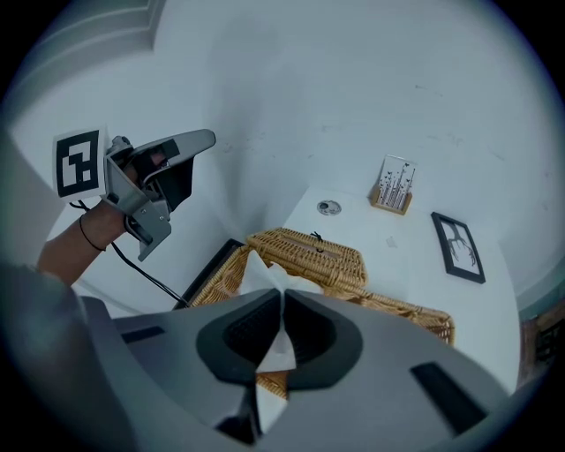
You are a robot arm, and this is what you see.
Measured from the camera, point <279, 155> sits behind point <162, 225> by 27.5 cm.
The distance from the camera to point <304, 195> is 40.0 cm.
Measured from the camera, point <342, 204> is 35.5 cm away.
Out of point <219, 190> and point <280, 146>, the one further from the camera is point <219, 190>.
